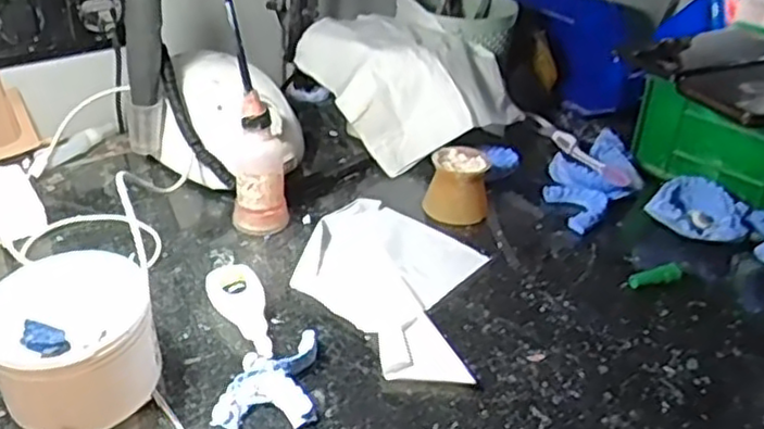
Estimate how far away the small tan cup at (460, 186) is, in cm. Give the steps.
Edges: (455, 145), (455, 226)
Real size ~ 6.5 cm
Apparent size = 226 - 145 = 81 px
Focal length ~ 740 px
Depth = focal length * real size / apparent size = 740 * 6.5 / 81 = 59.4 cm
